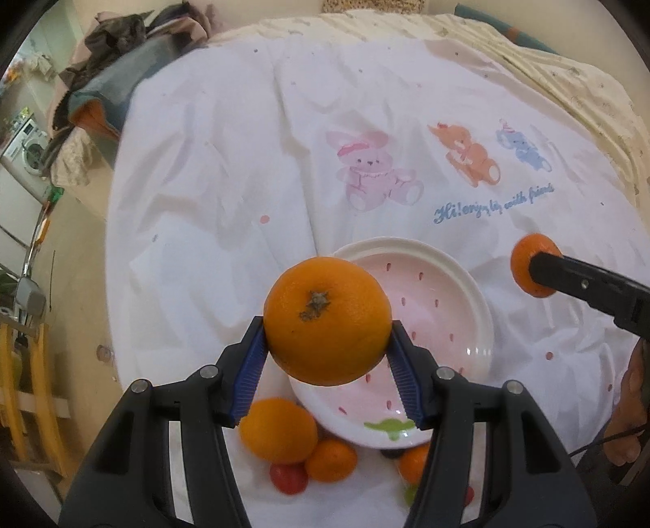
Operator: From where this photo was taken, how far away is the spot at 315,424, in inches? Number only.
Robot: 6.4
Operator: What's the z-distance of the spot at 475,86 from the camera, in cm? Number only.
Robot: 41.8
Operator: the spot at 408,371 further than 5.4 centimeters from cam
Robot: yes
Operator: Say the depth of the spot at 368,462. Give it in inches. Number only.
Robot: 6.7
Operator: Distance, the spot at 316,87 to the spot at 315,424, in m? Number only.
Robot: 0.493
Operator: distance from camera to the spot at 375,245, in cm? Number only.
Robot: 24.7
